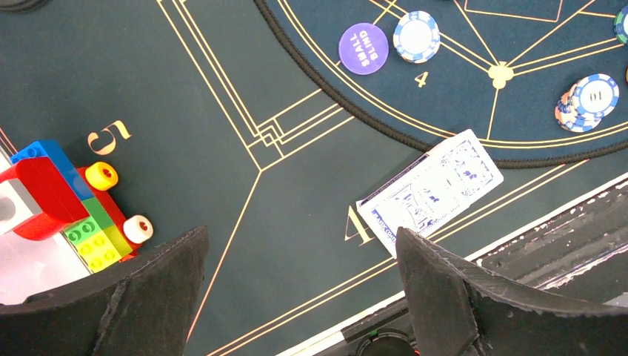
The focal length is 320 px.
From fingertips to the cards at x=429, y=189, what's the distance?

19.8 cm

